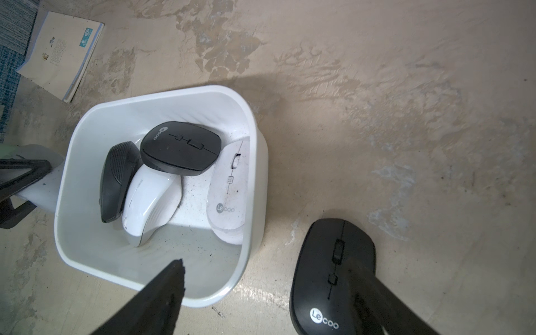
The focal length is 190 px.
The real width of the black mouse at column 179, row 148 is roughly six centimetres.
The distance separating the white mouse at column 155, row 187 and the black mouse at column 179, row 148 is roughly six centimetres.
The longest side of the black mouse at column 179, row 148 is approximately nine centimetres.
